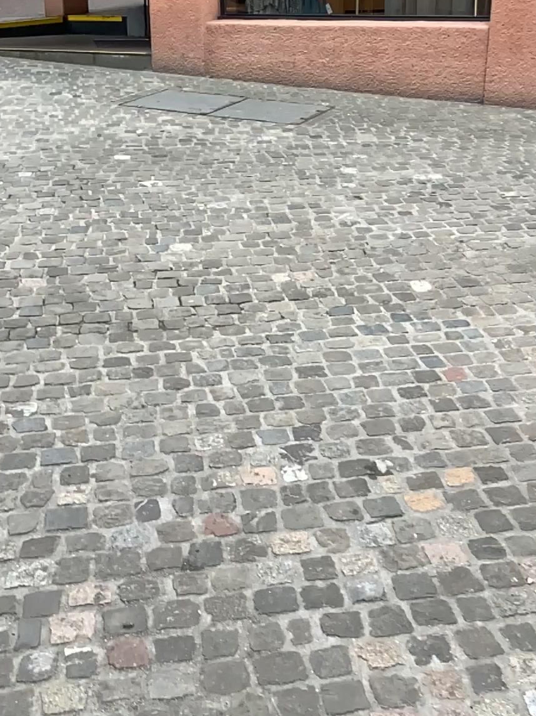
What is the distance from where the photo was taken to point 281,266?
4198 mm

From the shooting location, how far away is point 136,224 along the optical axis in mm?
4680

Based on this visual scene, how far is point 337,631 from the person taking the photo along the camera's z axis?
2.15m

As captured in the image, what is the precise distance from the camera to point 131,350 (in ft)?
11.4

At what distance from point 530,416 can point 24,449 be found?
1.50 m

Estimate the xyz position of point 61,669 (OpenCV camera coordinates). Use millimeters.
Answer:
(-427, 645, 2067)

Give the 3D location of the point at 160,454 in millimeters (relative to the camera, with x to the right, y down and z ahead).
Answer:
(-306, 272, 2831)

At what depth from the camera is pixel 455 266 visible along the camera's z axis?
4175 mm

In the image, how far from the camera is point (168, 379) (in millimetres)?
3267

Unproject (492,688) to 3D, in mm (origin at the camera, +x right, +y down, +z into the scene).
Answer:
(454, 667, 1987)

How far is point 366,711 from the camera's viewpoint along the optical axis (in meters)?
1.94

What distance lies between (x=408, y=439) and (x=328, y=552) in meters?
0.59

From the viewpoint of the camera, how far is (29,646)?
213 centimetres

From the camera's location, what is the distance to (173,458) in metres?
2.81

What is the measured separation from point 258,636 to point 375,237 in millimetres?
2669

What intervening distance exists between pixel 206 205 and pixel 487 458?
2540 mm
